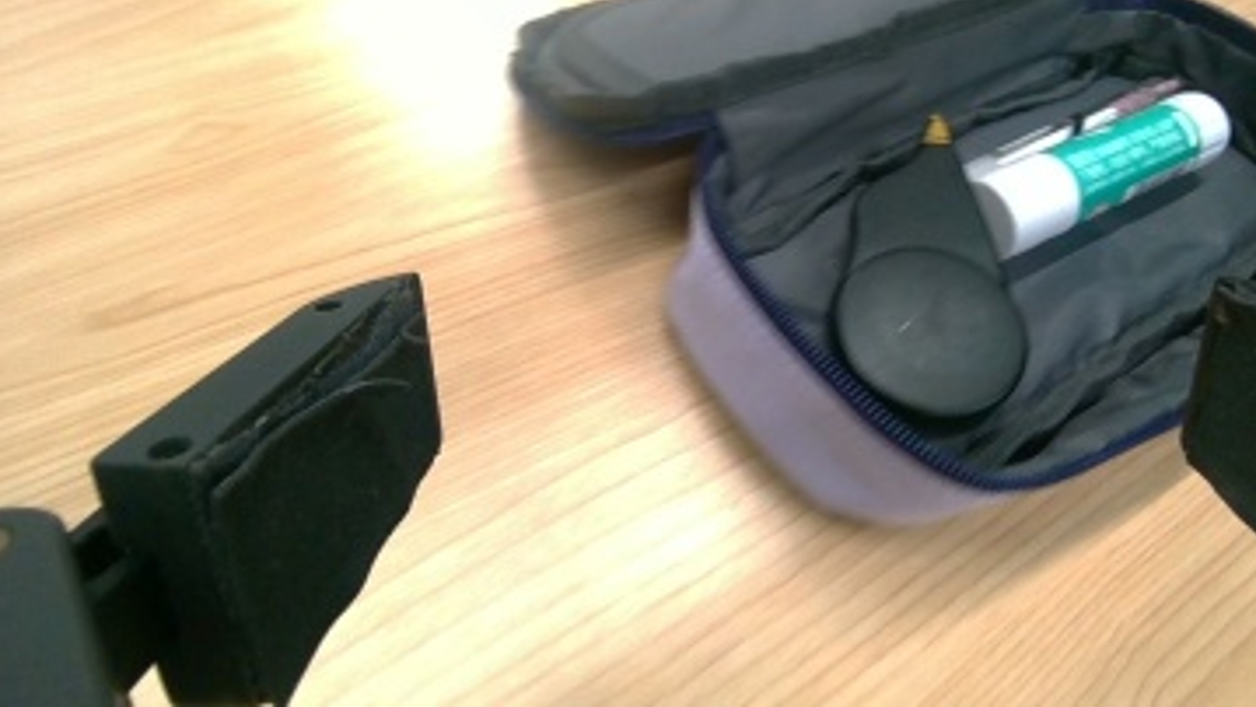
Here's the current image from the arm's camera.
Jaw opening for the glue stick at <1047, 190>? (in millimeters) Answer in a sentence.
Side to side, the width of the glue stick at <1047, 190> is about 21 mm.
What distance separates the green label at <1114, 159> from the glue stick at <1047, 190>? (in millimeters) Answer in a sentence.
The green label at <1114, 159> and the glue stick at <1047, 190> are 28 mm apart.
